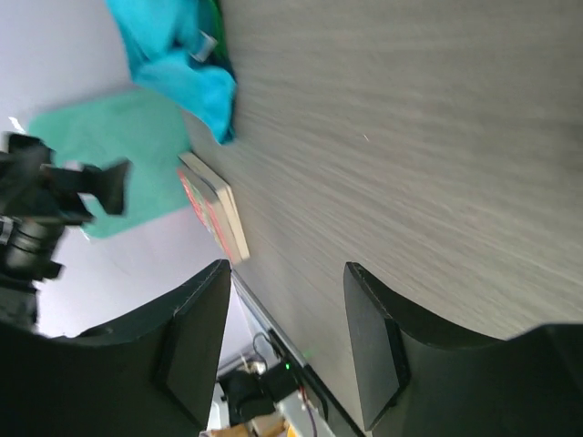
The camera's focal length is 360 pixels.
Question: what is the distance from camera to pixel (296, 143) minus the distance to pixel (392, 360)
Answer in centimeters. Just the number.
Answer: 23.5

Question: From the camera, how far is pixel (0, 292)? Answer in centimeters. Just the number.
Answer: 41.8

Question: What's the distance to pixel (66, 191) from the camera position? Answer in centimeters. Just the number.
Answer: 43.9

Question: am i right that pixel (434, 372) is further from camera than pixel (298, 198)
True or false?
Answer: false

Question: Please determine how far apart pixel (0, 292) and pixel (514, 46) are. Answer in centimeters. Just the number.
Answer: 53.8

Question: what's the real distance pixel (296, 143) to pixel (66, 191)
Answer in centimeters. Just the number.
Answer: 31.3

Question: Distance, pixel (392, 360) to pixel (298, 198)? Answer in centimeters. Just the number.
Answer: 28.4

